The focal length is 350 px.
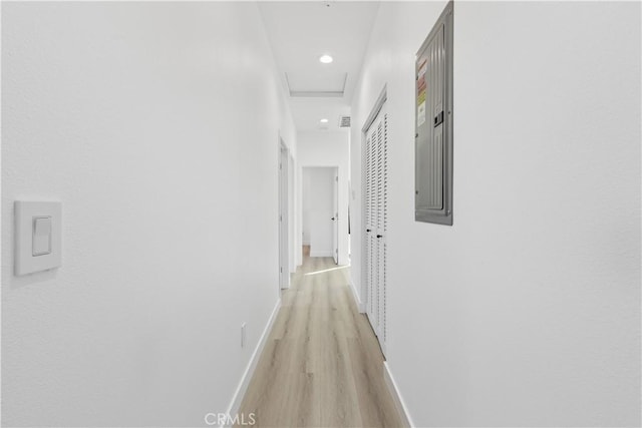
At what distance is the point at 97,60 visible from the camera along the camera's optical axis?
75 centimetres

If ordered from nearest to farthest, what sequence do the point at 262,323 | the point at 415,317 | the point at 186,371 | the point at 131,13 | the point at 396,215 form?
1. the point at 131,13
2. the point at 186,371
3. the point at 415,317
4. the point at 396,215
5. the point at 262,323

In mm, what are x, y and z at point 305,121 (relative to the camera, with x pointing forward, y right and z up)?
(5969, -266, 1581)

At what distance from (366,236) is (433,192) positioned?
2267 mm

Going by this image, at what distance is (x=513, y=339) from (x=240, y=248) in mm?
1535

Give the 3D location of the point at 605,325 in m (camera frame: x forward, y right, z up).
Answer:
(0.60, 0.49, -0.19)

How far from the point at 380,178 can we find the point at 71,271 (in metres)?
2.38

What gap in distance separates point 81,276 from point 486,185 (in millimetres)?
1032

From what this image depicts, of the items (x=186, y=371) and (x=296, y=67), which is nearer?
(x=186, y=371)

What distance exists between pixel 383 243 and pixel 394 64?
128 cm

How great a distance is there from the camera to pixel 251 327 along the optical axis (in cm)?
240

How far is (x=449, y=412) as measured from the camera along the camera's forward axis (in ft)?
4.14

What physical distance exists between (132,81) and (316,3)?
2.18 m

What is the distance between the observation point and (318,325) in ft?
11.3

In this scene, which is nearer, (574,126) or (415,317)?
(574,126)

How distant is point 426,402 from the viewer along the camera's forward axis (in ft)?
4.99

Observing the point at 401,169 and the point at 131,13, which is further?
the point at 401,169

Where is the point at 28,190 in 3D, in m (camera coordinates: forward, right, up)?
(0.58, -0.48, 0.04)

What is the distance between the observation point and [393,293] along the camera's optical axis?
2.19 m

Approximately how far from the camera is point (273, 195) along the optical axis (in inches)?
138

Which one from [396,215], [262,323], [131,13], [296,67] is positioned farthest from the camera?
[296,67]

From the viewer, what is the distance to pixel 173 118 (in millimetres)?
1154

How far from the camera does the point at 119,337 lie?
840 millimetres
